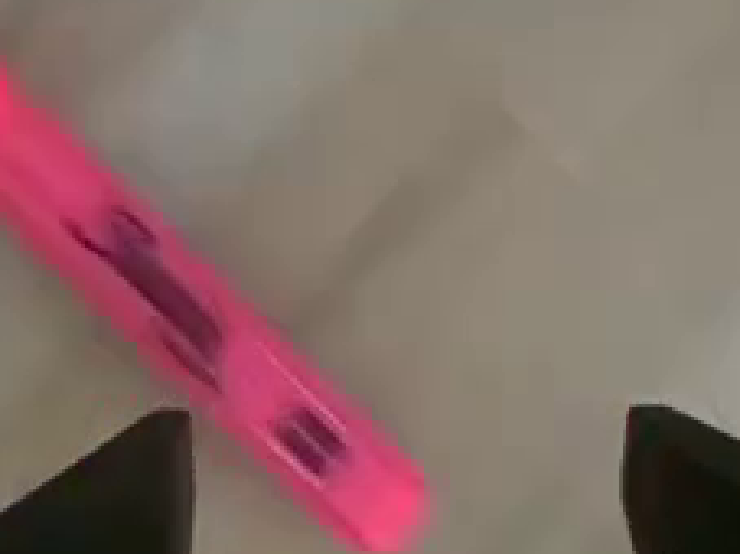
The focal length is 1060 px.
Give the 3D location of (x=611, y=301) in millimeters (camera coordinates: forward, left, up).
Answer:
(209, -47, -5)

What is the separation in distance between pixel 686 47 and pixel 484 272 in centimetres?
6.0

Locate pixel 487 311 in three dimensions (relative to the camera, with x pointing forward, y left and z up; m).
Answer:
(0.199, -0.021, -0.006)

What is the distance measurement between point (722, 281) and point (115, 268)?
12.7cm

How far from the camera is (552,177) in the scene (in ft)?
0.656

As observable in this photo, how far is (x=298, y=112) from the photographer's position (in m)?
0.178

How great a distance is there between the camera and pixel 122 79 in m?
0.166

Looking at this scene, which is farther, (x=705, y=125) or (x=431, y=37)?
(x=705, y=125)

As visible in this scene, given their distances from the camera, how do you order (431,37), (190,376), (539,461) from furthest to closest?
1. (539,461)
2. (431,37)
3. (190,376)

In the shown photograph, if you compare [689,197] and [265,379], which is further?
[689,197]

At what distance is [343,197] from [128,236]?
0.042 m

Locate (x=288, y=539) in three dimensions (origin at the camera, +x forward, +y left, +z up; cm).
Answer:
(19.1, 1.5, -4.7)

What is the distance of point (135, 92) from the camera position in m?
0.167

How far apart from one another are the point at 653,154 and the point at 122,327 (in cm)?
10.8

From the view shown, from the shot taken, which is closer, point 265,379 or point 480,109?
point 265,379

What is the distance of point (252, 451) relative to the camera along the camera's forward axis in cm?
18.6

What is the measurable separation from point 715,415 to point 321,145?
104mm

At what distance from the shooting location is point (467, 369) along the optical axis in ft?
0.654

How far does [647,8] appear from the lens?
7.96 inches

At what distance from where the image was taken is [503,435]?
0.672ft

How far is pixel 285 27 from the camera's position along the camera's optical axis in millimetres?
175

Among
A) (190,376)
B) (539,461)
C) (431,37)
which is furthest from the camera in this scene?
(539,461)
